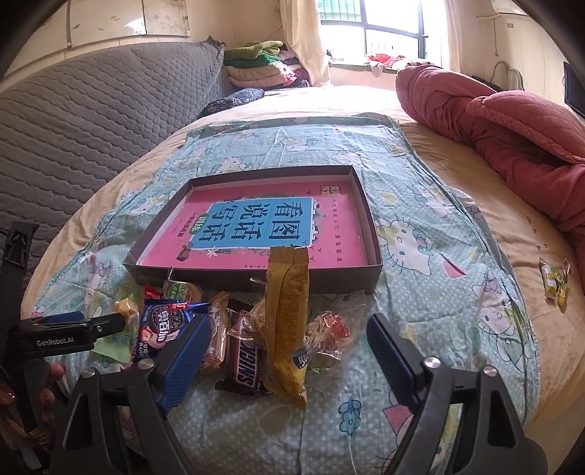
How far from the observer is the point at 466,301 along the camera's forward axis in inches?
7.09

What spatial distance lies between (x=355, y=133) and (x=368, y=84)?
2.424 meters

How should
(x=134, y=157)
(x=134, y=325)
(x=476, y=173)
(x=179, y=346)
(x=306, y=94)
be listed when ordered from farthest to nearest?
(x=306, y=94), (x=134, y=157), (x=476, y=173), (x=134, y=325), (x=179, y=346)

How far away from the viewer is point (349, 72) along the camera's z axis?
7.107ft

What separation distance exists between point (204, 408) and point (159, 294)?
13.1 cm

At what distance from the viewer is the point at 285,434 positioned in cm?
11.8

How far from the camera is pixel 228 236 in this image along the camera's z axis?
293mm

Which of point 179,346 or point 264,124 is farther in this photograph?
point 264,124

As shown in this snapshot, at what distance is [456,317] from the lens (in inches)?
6.70

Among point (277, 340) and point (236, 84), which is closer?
point (277, 340)

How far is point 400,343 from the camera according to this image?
0.260ft

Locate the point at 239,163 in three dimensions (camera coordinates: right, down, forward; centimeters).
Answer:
(-11.9, -17.0, 48.8)

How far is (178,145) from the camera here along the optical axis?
0.674 metres

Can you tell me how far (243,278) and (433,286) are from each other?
0.650 ft

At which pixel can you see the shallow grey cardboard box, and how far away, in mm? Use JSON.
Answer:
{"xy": [252, 280], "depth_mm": 200}

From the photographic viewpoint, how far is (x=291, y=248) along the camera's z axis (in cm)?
13.8

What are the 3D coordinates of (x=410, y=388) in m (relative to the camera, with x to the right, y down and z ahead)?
(0.042, 0.052, 0.059)

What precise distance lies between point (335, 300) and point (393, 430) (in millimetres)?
134
